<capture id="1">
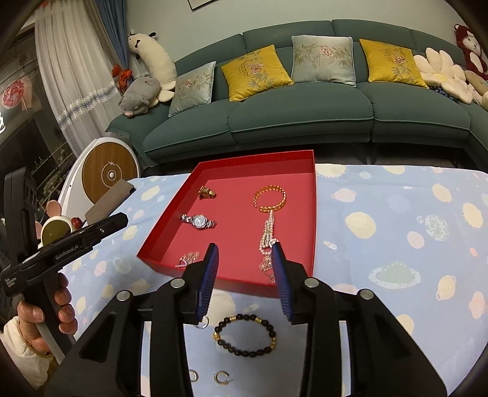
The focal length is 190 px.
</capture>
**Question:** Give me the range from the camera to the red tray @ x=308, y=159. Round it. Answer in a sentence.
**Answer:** From where the picture was taken, the red tray @ x=308, y=159 is about 0.32 meters away.

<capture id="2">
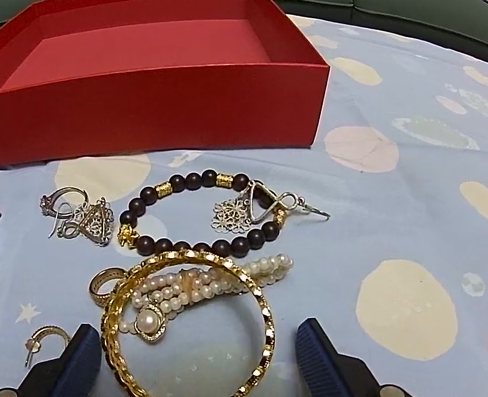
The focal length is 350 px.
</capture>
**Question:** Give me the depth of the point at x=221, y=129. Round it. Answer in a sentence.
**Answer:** The point at x=221, y=129 is at a depth of 0.18 meters.

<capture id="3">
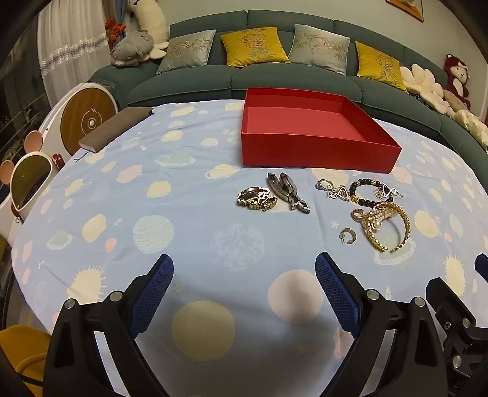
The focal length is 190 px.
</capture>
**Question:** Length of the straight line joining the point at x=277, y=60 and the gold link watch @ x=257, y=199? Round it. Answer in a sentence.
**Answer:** The estimated distance from the gold link watch @ x=257, y=199 to the point at x=277, y=60 is 1.23 meters.

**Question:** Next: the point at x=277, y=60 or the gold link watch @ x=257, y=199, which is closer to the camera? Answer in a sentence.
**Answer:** Out of the point at x=277, y=60 and the gold link watch @ x=257, y=199, closest to the camera is the gold link watch @ x=257, y=199.

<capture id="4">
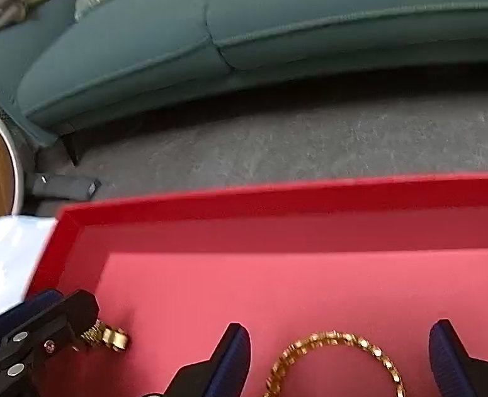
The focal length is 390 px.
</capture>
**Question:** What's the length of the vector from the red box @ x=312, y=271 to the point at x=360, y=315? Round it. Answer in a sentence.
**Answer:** The real-world distance between the red box @ x=312, y=271 and the point at x=360, y=315 is approximately 0.03 meters.

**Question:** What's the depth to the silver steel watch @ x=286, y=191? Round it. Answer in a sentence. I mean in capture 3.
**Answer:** The silver steel watch @ x=286, y=191 appears at a camera distance of 0.21 meters.

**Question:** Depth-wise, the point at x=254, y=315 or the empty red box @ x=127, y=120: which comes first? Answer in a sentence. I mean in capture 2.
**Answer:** Out of the point at x=254, y=315 and the empty red box @ x=127, y=120, closest to the camera is the point at x=254, y=315.

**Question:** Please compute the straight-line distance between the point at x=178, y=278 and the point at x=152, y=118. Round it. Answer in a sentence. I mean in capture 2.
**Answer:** The segment joining the point at x=178, y=278 and the point at x=152, y=118 has a length of 0.09 meters.

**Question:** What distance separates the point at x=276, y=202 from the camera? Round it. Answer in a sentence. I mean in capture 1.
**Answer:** The distance from the camera to the point at x=276, y=202 comes out to 0.31 meters.

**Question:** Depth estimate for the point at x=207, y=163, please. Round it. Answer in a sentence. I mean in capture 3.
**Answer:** The z-distance from the camera to the point at x=207, y=163 is 0.26 meters.

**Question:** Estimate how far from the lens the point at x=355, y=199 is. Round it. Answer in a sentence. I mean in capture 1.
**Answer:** The z-distance from the camera to the point at x=355, y=199 is 0.26 meters.

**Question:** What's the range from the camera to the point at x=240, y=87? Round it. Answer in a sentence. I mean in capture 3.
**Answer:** The camera sees the point at x=240, y=87 at a depth of 0.84 meters.

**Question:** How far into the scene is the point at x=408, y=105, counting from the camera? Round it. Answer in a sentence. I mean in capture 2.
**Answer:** Seen from the camera, the point at x=408, y=105 lies at a depth of 0.25 meters.

